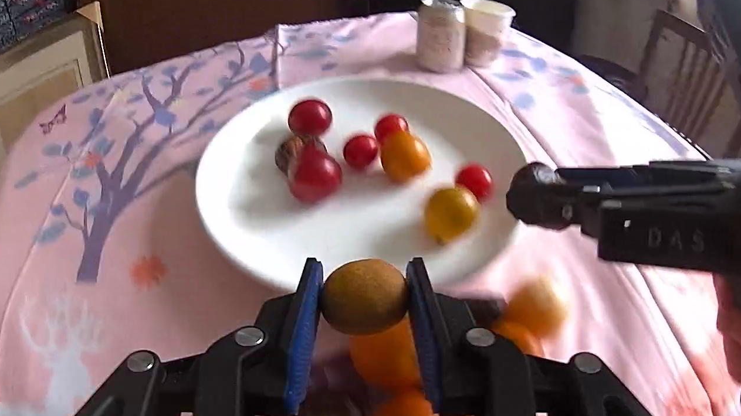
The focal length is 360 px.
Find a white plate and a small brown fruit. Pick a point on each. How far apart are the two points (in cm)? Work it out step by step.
White plate: at (251, 216), depth ≈ 25.6 cm
Small brown fruit: at (366, 293), depth ≈ 10.7 cm
Difference across the image ≈ 8.3 cm
Depth difference = 25.6 − 10.7 = 14.9 cm
Distance = √(difference across the image² + depth difference²) = √(8.3² + 14.9²) = 17.1 cm
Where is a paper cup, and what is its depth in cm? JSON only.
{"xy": [486, 18], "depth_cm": 40.9}
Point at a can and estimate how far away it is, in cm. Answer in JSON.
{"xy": [441, 18], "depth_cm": 40.5}
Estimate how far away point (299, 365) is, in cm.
7.2
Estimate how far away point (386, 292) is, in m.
0.11
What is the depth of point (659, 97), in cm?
67.8
